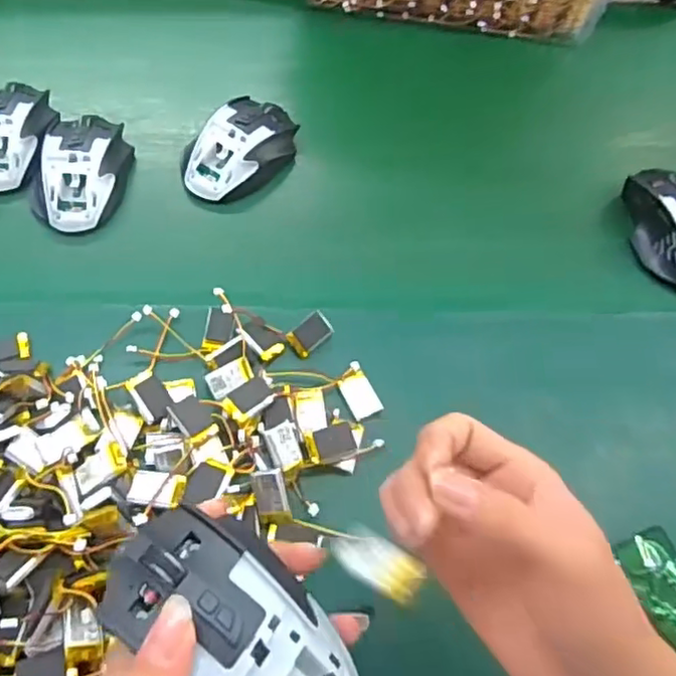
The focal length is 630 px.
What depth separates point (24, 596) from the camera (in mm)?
352

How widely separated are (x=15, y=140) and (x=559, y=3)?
562 millimetres

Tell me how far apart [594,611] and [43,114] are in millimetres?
509

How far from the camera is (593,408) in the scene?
48.4 cm

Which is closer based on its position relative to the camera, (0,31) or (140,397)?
(140,397)

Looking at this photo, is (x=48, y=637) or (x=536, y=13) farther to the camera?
(x=536, y=13)

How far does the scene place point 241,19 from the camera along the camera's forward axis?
684 millimetres

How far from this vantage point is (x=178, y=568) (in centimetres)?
26.8

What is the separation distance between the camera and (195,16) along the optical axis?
0.675 metres

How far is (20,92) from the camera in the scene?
19.47 inches

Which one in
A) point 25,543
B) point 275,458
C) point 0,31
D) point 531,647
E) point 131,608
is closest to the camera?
point 131,608

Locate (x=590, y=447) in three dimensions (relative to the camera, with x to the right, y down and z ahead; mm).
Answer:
(167, 70, 478)

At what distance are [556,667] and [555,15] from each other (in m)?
0.617

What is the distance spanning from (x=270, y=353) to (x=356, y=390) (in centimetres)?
6.3

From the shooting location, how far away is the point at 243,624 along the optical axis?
0.262m

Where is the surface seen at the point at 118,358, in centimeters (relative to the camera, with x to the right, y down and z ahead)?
(-15.6, 1.4, 42.7)

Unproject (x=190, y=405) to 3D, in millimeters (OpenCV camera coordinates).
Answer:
(-96, 42, 400)

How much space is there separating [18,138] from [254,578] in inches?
15.87

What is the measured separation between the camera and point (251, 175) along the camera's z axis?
0.504 metres

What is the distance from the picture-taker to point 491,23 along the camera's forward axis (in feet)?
2.153

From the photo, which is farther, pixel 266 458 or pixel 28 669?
pixel 266 458

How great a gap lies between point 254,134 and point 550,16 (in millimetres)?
376

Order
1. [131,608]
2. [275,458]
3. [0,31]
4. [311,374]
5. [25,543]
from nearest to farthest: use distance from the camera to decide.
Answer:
[131,608] → [25,543] → [275,458] → [311,374] → [0,31]
